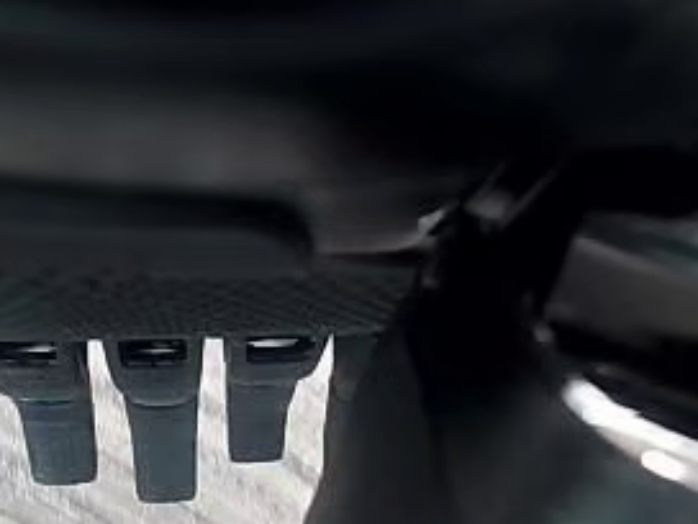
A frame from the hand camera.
Operator: Depth of the point at (673, 461) from the viewer? Roughly is fine.
Robot: about 0.05 metres
Operator: Estimate depth: the point at (478, 217). Roughly is fine.
Robot: about 0.07 metres
Operator: the point at (383, 263) or the point at (280, 366) nearer to camera
Robot: the point at (383, 263)
